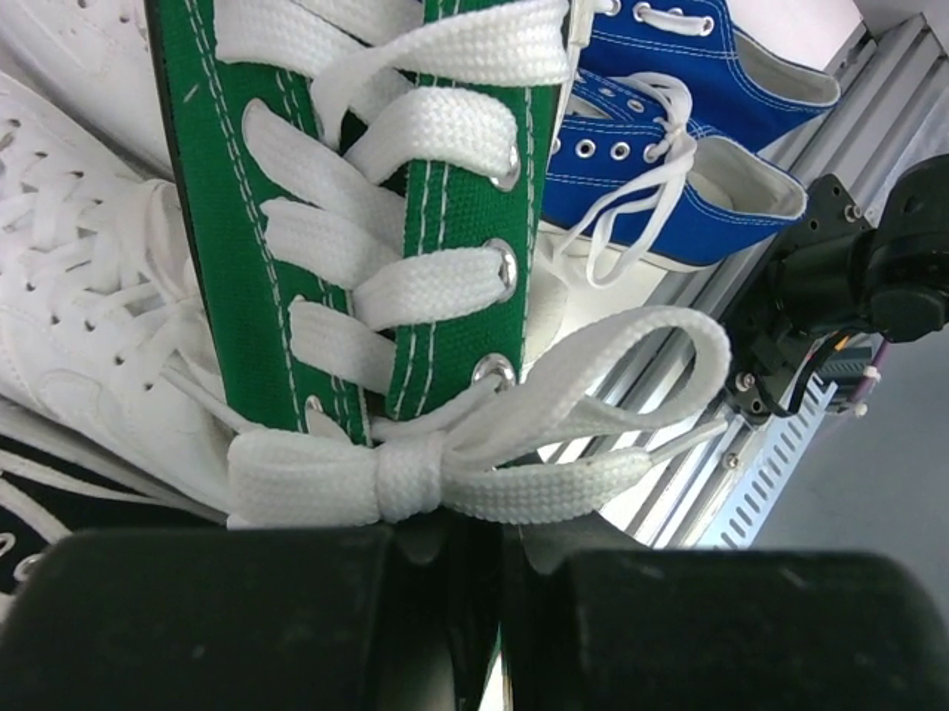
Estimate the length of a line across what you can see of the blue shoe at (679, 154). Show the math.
Physical size ≈ 10.3 cm
Edge pixels: (668, 268), (686, 90)
Size in pixels = √((686 − 668)² + (268 − 90)²) = 179 px
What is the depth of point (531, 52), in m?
0.085
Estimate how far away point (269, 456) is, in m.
0.081
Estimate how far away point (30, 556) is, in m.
0.173
